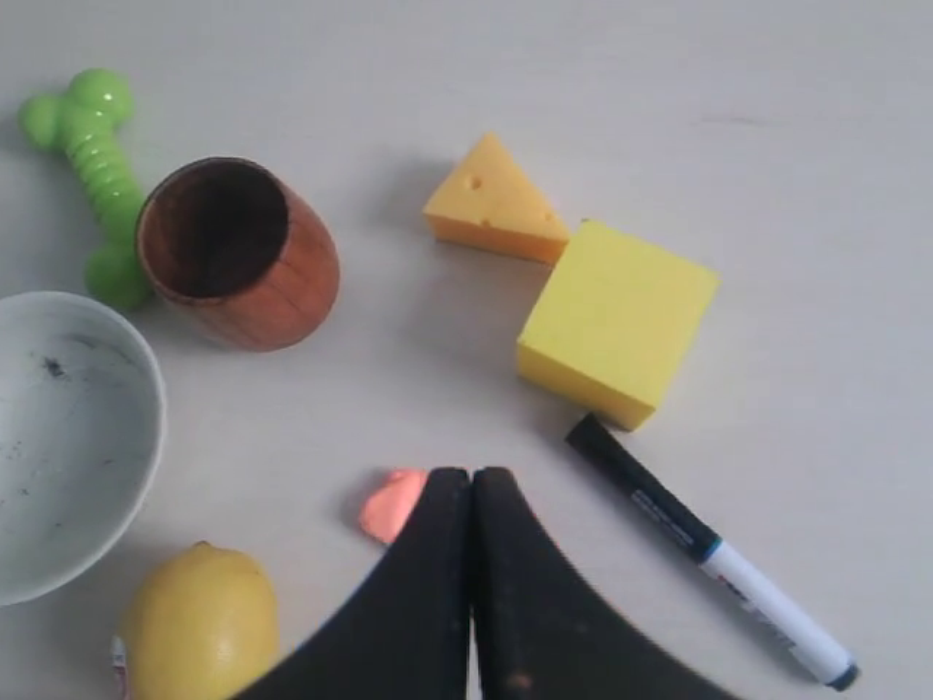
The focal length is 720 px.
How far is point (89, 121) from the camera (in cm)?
38.1
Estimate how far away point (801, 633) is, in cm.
28.7
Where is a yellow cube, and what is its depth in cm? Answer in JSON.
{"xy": [607, 336], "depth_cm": 28.4}
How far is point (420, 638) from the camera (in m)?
0.070
